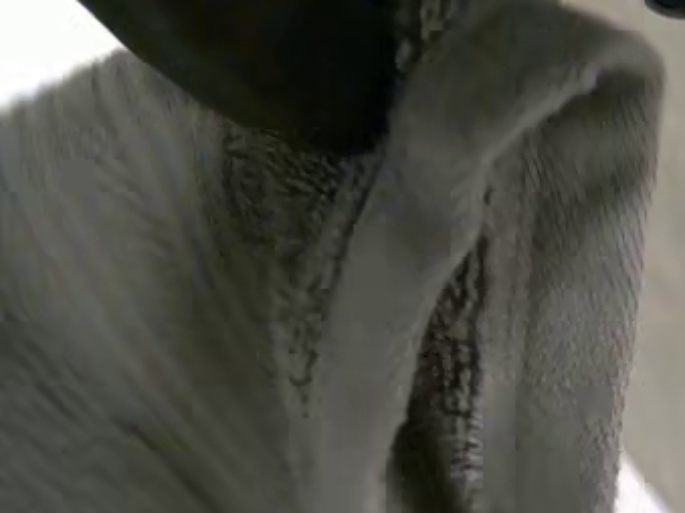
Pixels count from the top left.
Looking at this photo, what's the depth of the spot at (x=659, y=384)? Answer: Maybe 0.602 m.
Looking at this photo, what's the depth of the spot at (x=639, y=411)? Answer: Maybe 0.612 m.
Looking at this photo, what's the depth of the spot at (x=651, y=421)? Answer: Maybe 0.611 m.
